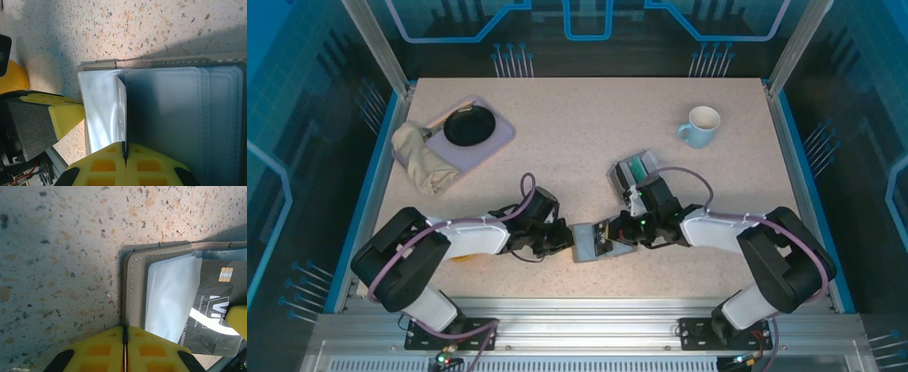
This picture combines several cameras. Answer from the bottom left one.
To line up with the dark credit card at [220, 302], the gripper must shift right.
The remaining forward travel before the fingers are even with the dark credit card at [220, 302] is 34 mm.
